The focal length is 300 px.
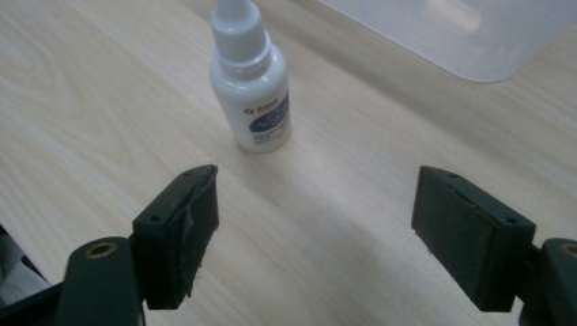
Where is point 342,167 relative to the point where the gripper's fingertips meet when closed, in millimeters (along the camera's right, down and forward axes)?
(18, -4, 36)

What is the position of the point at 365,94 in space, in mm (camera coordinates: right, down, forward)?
(43, -38, 164)

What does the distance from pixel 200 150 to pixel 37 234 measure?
0.088 meters

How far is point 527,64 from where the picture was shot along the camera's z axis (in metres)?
0.167

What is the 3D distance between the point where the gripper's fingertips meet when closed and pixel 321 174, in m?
0.036

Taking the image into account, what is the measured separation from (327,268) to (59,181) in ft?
0.469

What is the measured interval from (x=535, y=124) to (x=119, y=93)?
229 millimetres

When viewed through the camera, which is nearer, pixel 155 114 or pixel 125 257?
pixel 125 257

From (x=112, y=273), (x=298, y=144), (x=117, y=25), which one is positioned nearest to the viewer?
(x=112, y=273)

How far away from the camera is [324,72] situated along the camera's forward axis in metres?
0.170

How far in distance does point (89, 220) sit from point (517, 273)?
0.553ft

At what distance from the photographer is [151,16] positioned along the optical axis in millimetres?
192

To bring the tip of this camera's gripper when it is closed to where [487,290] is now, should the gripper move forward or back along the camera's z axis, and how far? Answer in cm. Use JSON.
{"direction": "back", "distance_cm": 4.5}

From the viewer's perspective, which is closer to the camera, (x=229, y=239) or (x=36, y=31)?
(x=229, y=239)

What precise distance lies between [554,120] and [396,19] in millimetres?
102

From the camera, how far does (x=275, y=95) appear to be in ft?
0.373

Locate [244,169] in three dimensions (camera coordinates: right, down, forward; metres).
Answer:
(-0.022, 0.003, 0.150)

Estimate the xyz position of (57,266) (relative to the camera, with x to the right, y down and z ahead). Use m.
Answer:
(-0.107, 0.049, 0.137)

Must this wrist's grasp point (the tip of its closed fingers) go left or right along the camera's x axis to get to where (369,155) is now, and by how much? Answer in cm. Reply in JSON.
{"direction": "right", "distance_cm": 3.2}

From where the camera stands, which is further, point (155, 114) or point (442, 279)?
point (155, 114)

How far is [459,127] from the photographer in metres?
0.154

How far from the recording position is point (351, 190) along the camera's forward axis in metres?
0.144

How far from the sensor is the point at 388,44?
0.576ft

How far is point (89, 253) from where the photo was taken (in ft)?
0.202

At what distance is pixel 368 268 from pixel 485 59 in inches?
5.42

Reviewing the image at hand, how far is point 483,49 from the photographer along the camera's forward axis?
6.75 inches

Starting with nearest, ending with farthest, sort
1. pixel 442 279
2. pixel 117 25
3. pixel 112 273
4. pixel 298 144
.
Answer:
pixel 112 273 < pixel 442 279 < pixel 298 144 < pixel 117 25
